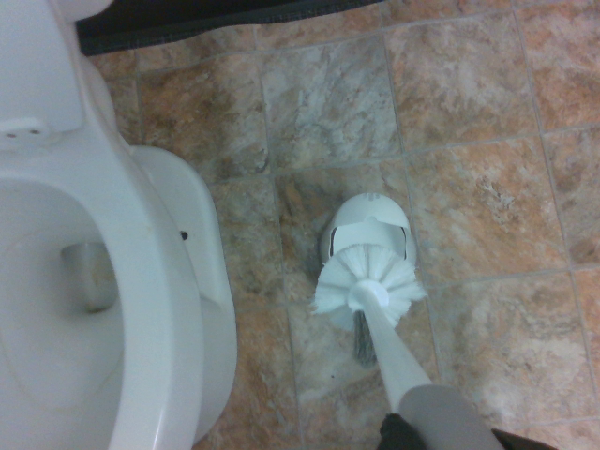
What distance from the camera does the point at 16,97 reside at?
39.7cm

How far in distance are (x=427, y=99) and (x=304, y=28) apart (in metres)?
0.22

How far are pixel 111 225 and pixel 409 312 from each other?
17.82 inches

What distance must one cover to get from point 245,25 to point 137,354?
59.9cm

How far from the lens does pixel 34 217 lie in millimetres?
601

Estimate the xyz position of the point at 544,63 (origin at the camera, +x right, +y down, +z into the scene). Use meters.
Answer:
(0.350, -0.224, 0.826)

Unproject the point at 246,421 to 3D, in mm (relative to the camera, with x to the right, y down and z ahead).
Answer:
(-75, 276, 779)

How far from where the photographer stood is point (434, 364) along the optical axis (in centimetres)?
76.7

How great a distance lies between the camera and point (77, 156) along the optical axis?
48.8cm

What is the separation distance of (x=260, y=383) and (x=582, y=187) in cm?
52.0

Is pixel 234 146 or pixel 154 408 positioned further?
pixel 234 146

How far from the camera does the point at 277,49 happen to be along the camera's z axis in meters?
0.88

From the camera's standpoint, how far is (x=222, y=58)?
0.89m

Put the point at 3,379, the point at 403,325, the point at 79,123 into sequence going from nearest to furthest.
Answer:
the point at 79,123 → the point at 3,379 → the point at 403,325

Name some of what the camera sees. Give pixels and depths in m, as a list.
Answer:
- holder (367, 223): 0.646 m

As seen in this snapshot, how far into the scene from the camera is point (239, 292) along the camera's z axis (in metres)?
0.81

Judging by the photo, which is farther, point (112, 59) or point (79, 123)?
point (112, 59)

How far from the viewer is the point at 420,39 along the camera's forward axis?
853mm
